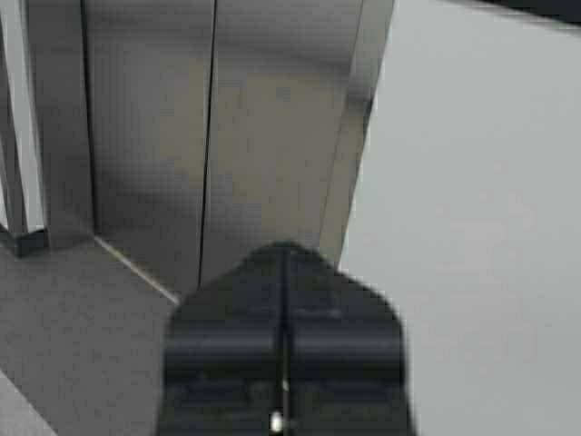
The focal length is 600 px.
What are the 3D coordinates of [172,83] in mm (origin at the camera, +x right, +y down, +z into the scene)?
(-294, -375, 1503)

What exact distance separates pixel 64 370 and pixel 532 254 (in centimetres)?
122.6

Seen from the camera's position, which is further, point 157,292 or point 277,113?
point 157,292

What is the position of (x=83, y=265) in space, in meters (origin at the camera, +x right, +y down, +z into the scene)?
(-0.655, 0.101, 1.912)

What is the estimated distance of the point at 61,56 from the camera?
1.649 metres

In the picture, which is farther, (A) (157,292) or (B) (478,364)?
(A) (157,292)

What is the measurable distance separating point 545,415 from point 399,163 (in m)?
0.393

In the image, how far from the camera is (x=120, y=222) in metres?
1.903

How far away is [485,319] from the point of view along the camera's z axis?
82.5cm

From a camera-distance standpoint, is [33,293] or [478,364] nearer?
[478,364]

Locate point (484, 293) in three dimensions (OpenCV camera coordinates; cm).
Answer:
(26.1, 8.1, 81.3)

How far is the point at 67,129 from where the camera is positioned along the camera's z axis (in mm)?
1768

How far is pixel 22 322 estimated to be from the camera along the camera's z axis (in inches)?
65.60

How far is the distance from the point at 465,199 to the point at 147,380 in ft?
3.467

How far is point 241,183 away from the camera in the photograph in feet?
4.781

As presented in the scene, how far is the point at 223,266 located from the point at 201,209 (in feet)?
0.536

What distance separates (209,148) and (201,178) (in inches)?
3.74

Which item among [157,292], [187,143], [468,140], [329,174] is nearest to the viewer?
[468,140]

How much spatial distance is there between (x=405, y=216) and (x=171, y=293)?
1.147 m

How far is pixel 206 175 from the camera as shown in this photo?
1.551 meters

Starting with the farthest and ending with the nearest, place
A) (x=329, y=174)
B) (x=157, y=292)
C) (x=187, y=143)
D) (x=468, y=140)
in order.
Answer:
(x=157, y=292), (x=187, y=143), (x=329, y=174), (x=468, y=140)

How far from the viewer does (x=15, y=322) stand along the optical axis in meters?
1.666

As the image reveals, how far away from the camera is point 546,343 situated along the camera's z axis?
775mm
